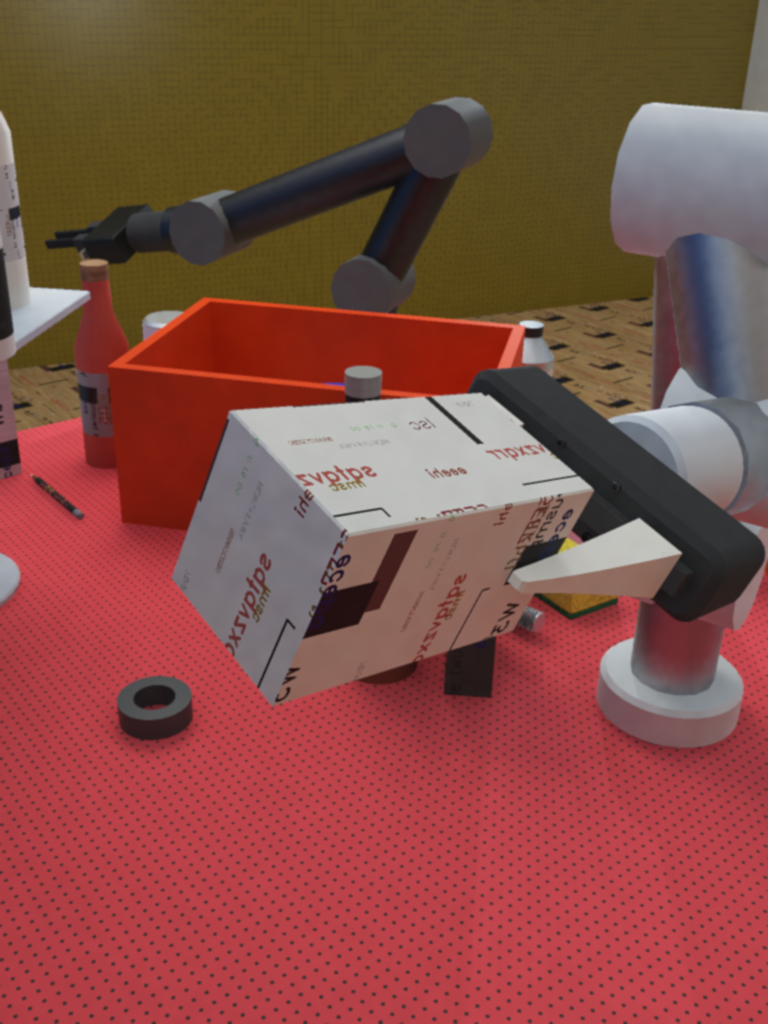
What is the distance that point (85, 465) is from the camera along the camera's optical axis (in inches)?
49.33

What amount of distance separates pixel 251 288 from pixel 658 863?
3445mm

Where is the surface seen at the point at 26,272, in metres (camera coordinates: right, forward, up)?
(-0.300, 0.909, 0.201)

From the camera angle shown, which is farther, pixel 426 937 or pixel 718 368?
pixel 426 937

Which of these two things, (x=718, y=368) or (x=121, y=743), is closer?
(x=718, y=368)

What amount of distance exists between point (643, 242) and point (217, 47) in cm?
329.2

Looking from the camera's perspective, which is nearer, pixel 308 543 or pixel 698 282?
pixel 308 543

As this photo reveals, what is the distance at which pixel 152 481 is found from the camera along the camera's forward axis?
1.097 meters

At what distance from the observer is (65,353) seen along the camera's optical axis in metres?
3.735

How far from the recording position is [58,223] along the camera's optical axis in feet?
11.638

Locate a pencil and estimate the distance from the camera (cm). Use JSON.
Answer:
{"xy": [58, 498], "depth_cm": 115.9}

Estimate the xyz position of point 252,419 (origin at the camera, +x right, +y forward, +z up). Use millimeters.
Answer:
(-43, 358, 31)

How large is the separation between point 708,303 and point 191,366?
0.757m

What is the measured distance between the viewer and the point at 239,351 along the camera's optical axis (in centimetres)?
128.5

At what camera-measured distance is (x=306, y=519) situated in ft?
1.104

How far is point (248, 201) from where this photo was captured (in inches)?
58.52

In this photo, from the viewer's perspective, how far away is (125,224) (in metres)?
1.592

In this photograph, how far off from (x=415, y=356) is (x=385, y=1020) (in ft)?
2.590
